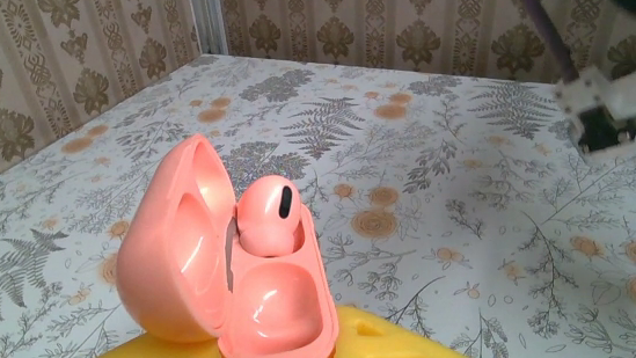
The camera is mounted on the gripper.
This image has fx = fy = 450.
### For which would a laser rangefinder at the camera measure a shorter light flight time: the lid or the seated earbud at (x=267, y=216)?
the lid

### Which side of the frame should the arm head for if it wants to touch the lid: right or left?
left

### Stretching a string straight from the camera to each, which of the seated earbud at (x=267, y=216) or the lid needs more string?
the seated earbud

